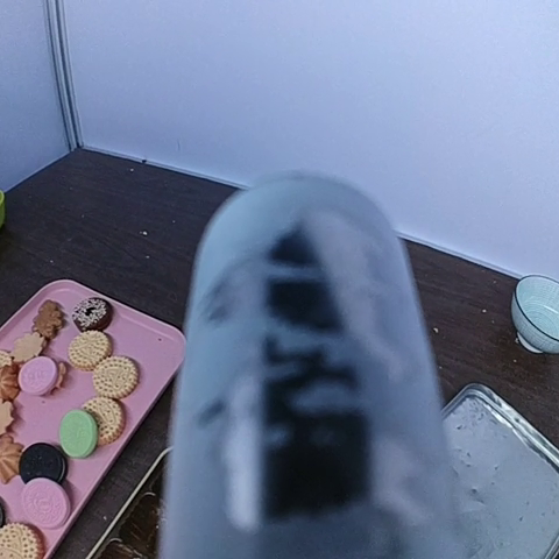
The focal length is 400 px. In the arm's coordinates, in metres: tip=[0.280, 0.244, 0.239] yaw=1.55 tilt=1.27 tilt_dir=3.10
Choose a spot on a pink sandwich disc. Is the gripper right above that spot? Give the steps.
Pink sandwich disc: at (39, 373)
Spot straight below the gripper: below the image
Error right in the image ~ -0.243 m
Error up in the image ~ 0.152 m
Image right, in the arm's axes = (cos(yaw), sin(yaw)) = (cos(1.55), sin(1.55)) = (0.021, 1.000)
Image up, in the arm's axes = (-sin(yaw), cos(yaw)) = (-1.000, 0.021)
Move = error right * image right + error up * image up = -0.243 * (0.021, 1.000) + 0.152 * (-1.000, 0.021) = (-0.157, -0.240) m
New position = tip + move = (0.280, 0.244) + (-0.157, -0.240) = (0.123, 0.004) m
Distance to move = sqrt((-0.157)**2 + (-0.240)**2) = 0.287 m
Lined up (within 0.02 m)? 0.287 >= 0.02, so no
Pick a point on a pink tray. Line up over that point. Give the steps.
Pink tray: at (142, 338)
Spot straight below the gripper: below the image
Error right in the image ~ -0.152 m
Error up in the image ~ 0.226 m
Image right, in the arm's axes = (cos(yaw), sin(yaw)) = (cos(1.55), sin(1.55)) = (0.021, 1.000)
Image up, in the arm's axes = (-sin(yaw), cos(yaw)) = (-1.000, 0.021)
Move = error right * image right + error up * image up = -0.152 * (0.021, 1.000) + 0.226 * (-1.000, 0.021) = (-0.229, -0.147) m
New position = tip + move = (0.280, 0.244) + (-0.229, -0.147) = (0.051, 0.097) m
Distance to move = sqrt((-0.229)**2 + (-0.147)**2) = 0.272 m
Lined up before moving (within 0.02 m)? 0.272 >= 0.02, so no
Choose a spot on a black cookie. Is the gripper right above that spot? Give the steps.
Black cookie: at (41, 460)
Spot straight below the gripper: below the image
Error right in the image ~ -0.211 m
Error up in the image ~ 0.067 m
Image right, in the arm's axes = (cos(yaw), sin(yaw)) = (cos(1.55), sin(1.55)) = (0.021, 1.000)
Image up, in the arm's axes = (-sin(yaw), cos(yaw)) = (-1.000, 0.021)
Move = error right * image right + error up * image up = -0.211 * (0.021, 1.000) + 0.067 * (-1.000, 0.021) = (-0.071, -0.210) m
New position = tip + move = (0.280, 0.244) + (-0.071, -0.210) = (0.209, 0.034) m
Distance to move = sqrt((-0.071)**2 + (-0.210)**2) = 0.222 m
Lined up (within 0.02 m)? 0.222 >= 0.02, so no
